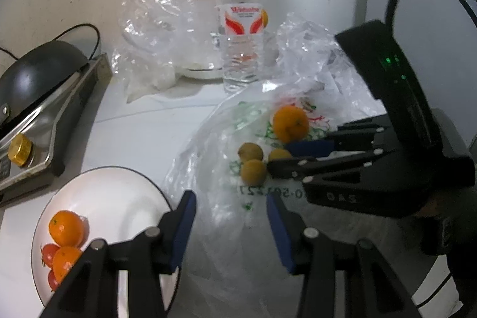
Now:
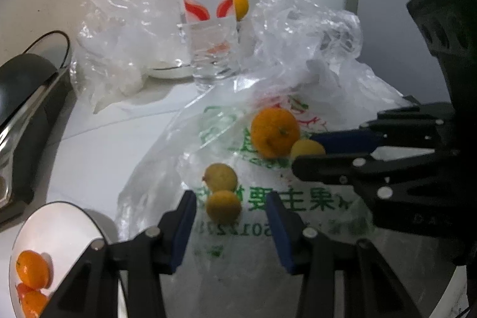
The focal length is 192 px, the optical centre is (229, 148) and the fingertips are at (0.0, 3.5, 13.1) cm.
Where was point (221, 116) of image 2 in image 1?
[250, 110]
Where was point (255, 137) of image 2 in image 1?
[276, 127]
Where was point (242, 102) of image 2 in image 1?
[266, 100]
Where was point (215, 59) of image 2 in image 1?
[243, 66]
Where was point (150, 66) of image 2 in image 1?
[184, 66]
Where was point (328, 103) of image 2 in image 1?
[331, 105]
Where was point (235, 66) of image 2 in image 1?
[259, 73]
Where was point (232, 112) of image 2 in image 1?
[259, 107]
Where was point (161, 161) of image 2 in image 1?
[206, 139]
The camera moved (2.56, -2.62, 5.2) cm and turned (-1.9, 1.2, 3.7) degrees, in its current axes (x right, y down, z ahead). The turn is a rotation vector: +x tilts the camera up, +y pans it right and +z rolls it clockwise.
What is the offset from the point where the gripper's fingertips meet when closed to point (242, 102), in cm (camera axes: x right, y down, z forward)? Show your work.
In image 1: (266, 100)
Lens distortion: too large to triangulate
Depth: about 16.8 cm
Right of the camera: about 1.1 cm
Down from the camera: about -4.2 cm
From the fingertips = (right, down, depth) - fingertips = (1.1, -4.2, 16.8) - (0.0, 3.5, 13.1) = (1.1, -7.7, 3.7) cm
Between the fingers? no
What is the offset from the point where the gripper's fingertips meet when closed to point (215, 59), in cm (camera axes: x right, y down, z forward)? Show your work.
In image 1: (243, 66)
Lens distortion: too large to triangulate
Depth: about 20.8 cm
Right of the camera: about -1.7 cm
Down from the camera: about -10.5 cm
From the fingertips = (right, down, depth) - fingertips = (-1.7, -10.5, 20.8) - (0.0, 3.5, 13.1) = (-1.7, -14.0, 7.7) cm
Between the fingers? no
